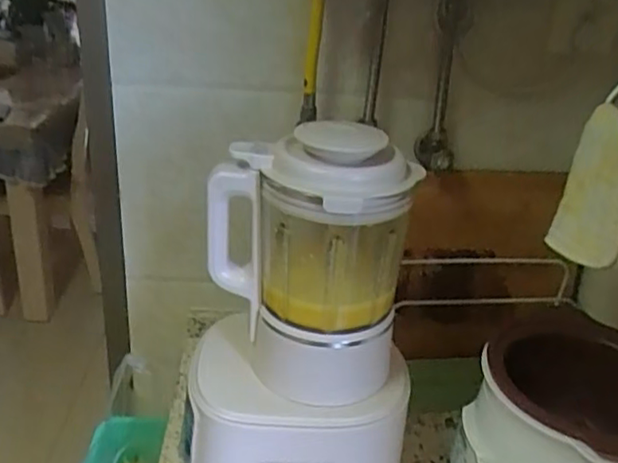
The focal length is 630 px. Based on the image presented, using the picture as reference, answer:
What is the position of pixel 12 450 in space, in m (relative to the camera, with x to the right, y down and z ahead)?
(-1.026, 0.759, 2.151)

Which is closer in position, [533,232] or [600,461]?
[600,461]

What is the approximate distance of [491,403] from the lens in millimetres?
662

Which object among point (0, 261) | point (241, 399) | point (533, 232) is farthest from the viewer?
point (0, 261)

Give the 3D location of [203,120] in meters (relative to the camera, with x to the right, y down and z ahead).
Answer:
(-0.147, -0.154, 0.868)

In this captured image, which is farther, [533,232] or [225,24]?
[533,232]

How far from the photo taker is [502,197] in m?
0.880

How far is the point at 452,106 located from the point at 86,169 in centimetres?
161.2

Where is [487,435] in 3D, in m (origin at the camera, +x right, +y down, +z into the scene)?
(0.184, 0.211, 0.650)

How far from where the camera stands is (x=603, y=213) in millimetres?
586

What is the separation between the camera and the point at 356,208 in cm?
52.7

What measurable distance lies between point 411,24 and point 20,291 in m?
1.893

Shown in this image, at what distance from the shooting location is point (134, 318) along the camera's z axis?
38.16 inches

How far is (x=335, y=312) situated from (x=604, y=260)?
25.4 centimetres

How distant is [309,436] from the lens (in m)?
0.604

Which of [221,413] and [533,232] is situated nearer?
[221,413]

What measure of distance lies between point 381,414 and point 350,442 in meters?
0.041

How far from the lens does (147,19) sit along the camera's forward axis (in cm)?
85.2

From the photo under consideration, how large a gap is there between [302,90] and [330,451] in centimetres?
45.1

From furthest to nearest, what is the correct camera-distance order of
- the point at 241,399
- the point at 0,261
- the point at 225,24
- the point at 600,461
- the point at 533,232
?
1. the point at 0,261
2. the point at 533,232
3. the point at 225,24
4. the point at 241,399
5. the point at 600,461

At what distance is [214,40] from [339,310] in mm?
437

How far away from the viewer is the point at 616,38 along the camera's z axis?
2.580ft

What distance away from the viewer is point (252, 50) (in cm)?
85.1
